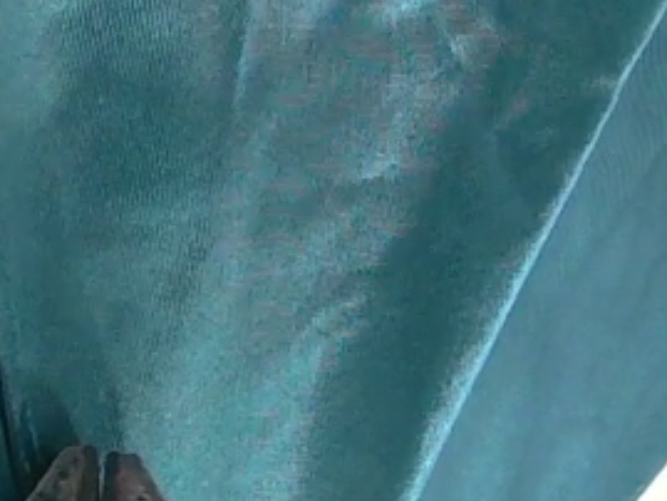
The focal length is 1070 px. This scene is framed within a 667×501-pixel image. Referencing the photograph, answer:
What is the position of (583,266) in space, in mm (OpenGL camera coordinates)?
(51, -4, -242)

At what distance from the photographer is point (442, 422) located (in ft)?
0.674

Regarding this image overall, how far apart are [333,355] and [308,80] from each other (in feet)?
0.158

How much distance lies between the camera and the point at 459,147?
0.188m

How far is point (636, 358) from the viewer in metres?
0.279

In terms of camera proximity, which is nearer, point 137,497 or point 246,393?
point 137,497

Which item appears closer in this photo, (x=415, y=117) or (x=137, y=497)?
(x=137, y=497)

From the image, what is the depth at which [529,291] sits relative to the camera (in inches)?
8.99

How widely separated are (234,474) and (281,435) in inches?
0.42

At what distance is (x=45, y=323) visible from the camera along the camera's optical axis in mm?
135

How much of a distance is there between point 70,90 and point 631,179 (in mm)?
149

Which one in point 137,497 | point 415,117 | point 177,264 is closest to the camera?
point 137,497

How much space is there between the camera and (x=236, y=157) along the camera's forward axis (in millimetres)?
153

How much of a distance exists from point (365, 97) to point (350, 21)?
0.013m

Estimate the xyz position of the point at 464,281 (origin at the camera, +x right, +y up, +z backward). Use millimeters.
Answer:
(22, -6, -198)

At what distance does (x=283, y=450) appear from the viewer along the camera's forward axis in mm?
181

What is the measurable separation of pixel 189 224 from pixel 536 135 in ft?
0.246

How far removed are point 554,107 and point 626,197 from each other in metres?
0.055

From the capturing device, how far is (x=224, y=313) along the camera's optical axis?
0.160 meters

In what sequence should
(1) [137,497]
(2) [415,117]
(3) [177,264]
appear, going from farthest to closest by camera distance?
(2) [415,117], (3) [177,264], (1) [137,497]

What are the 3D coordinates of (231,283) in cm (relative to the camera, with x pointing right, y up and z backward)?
(-1.6, -0.5, -16.0)

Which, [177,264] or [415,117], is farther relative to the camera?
[415,117]

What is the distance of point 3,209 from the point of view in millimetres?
124
